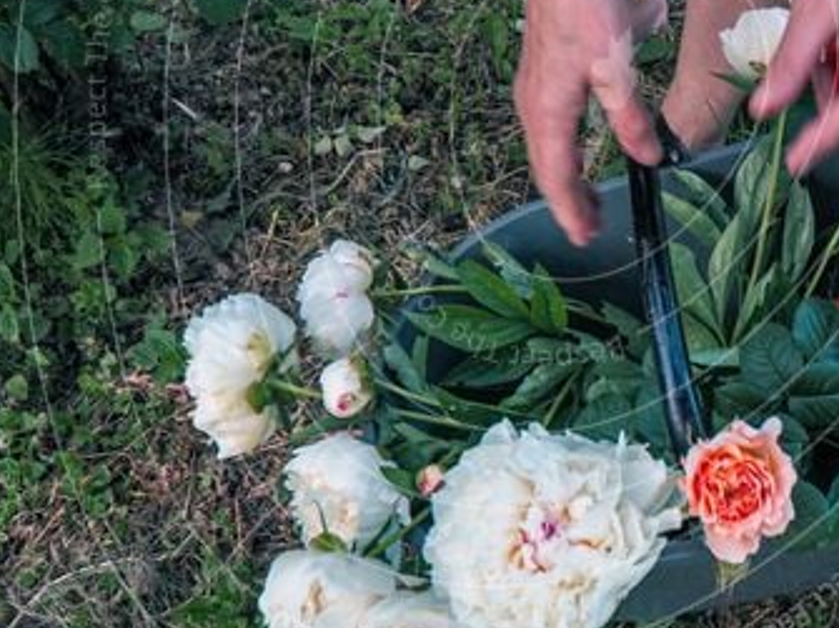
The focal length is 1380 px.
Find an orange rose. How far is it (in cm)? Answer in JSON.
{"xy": [740, 489], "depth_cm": 79.3}
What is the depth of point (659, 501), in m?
0.83
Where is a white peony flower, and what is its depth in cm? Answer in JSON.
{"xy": [549, 544], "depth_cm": 78.0}
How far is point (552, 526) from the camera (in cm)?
78.4
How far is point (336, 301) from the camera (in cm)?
92.8
